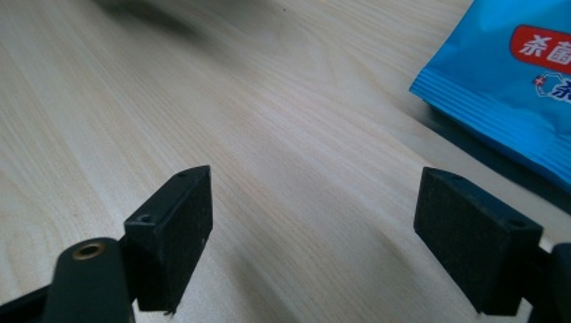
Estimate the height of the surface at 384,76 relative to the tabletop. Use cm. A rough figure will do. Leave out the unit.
0
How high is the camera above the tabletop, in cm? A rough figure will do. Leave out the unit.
11
